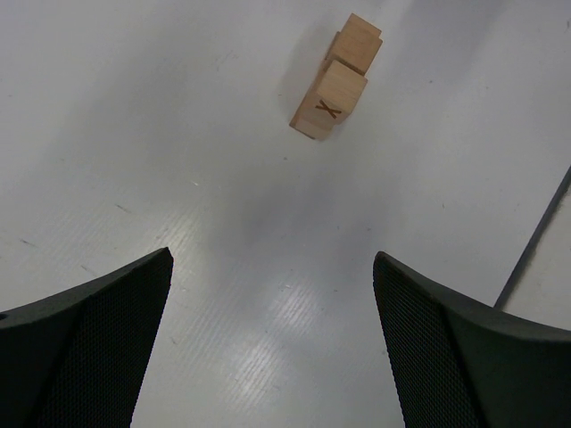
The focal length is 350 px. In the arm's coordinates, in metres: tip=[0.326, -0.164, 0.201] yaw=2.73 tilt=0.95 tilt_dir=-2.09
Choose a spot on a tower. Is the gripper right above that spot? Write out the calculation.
Tower: pixel (335, 80)
Spot straight below the gripper: (251, 245)
Gap right in the image ≈ 0.054 m
Gap up in the image ≈ 0.122 m
Image right, in the arm's axes = (cos(yaw), sin(yaw)) = (cos(2.73), sin(2.73)) = (-0.916, 0.400)
Image up, in the arm's axes = (-sin(yaw), cos(yaw)) = (-0.400, -0.916)
Move = gap right · image right + gap up · image up = 0.054 · (-0.916, 0.400) + 0.122 · (-0.400, -0.916) = (-0.098, -0.090) m
Goal = tip + move = (0.326, -0.164) + (-0.098, -0.090) = (0.228, -0.254) m
Length of the move = √((-0.098)² + (-0.090)²) = 0.133 m
Lined up (within 0.02 m)? 0.133 ≥ 0.02, so no
